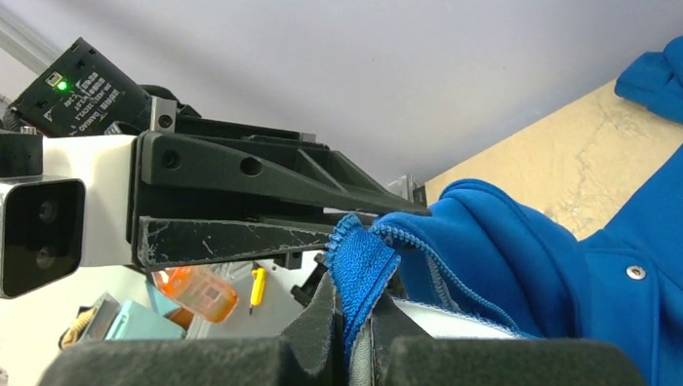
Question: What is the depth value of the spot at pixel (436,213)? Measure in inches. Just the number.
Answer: 8.2

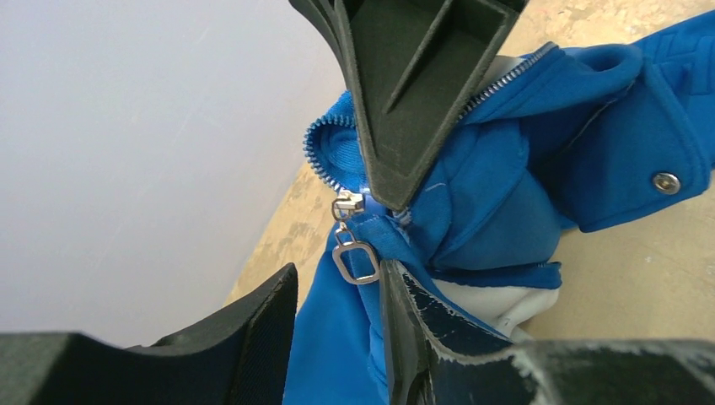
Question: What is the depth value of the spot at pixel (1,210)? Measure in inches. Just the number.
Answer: 19.6

